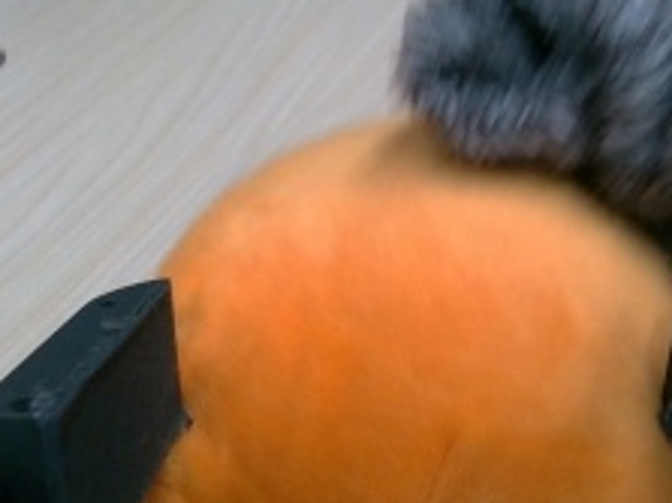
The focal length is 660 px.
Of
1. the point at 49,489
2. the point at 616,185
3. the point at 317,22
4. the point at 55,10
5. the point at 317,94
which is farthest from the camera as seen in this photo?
the point at 55,10

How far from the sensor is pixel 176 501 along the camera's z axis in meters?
0.092

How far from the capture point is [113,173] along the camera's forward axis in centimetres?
30.5

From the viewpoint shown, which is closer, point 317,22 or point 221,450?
point 221,450

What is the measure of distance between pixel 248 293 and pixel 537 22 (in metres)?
0.067

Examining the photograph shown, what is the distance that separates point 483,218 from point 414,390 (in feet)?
0.091

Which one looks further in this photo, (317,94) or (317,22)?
(317,22)

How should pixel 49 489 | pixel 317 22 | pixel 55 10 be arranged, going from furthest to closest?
1. pixel 55 10
2. pixel 317 22
3. pixel 49 489

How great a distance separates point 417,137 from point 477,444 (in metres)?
0.052

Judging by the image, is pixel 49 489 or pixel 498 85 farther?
pixel 498 85

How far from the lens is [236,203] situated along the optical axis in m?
0.109

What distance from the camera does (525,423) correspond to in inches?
3.32

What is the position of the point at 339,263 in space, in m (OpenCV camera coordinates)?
(0.001, 0.002, 0.096)

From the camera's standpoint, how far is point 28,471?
0.207 feet

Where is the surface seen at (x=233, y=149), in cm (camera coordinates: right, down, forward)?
(-4.6, -4.7, 30.3)

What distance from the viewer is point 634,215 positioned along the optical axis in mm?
115

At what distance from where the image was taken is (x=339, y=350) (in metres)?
0.091

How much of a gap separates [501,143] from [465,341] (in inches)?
1.55

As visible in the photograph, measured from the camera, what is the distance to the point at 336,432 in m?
0.088

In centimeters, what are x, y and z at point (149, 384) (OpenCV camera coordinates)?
(-2.4, 1.7, 8.5)

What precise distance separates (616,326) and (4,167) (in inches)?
12.27

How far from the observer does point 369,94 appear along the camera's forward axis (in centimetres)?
31.9

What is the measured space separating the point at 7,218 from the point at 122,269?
0.073 meters
